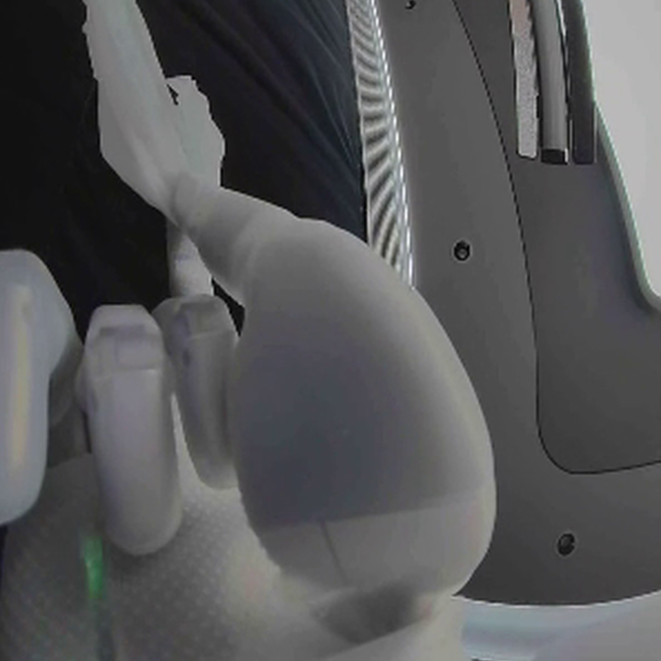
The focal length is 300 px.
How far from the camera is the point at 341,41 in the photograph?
5.225 feet

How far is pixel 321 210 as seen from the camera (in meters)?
1.203

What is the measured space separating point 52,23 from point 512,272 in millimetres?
1615

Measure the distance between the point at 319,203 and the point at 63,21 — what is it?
1016 mm

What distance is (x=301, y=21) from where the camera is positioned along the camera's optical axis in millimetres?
1159

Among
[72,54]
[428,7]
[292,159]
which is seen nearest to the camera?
[72,54]

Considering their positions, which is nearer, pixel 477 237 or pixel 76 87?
pixel 76 87

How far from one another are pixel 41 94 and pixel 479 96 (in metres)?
1.750

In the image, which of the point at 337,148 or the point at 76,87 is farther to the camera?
the point at 337,148

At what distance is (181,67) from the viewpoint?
570 millimetres

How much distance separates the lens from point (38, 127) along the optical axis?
0.948 ft

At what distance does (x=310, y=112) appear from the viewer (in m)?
1.167

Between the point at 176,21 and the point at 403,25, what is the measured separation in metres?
1.638

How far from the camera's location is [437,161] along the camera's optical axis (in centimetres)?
141.2

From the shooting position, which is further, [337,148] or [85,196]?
[337,148]

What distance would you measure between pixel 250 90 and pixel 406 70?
1196 millimetres

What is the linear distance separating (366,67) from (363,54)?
10.6 cm

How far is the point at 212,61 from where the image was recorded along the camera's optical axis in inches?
26.21

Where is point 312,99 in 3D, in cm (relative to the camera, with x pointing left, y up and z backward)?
(4.5, 83.0, -119.1)

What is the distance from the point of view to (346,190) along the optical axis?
1.442 m

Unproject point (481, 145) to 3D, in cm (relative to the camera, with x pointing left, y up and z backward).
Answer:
(-77.0, 67.2, -128.1)

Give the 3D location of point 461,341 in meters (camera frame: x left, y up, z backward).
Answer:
(-0.577, -0.049, -1.288)

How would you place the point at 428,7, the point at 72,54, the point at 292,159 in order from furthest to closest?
1. the point at 428,7
2. the point at 292,159
3. the point at 72,54
